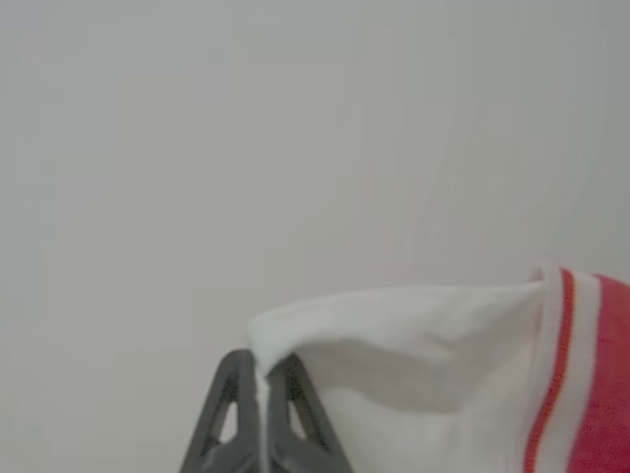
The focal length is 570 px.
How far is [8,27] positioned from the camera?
0.328m

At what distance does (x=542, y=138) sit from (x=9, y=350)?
365 millimetres

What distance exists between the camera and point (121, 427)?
0.336 meters

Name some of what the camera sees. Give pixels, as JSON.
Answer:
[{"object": "white sleeve", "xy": [405, 400]}]

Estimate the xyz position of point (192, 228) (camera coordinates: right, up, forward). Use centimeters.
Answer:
(-7.5, 0.4, 34.4)

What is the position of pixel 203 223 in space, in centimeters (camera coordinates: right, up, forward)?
(-6.8, 0.8, 34.6)

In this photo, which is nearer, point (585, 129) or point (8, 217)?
point (8, 217)

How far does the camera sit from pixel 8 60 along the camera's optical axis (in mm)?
328

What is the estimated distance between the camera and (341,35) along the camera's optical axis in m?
0.375

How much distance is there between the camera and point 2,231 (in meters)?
0.322

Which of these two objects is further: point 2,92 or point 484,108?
point 484,108

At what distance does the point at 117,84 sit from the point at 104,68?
12 mm

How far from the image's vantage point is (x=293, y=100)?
1.194 feet

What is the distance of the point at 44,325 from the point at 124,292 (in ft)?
0.164

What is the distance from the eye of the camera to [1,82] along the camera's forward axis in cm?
32.7

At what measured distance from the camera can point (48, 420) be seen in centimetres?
31.9

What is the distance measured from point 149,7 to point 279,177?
13.0 cm
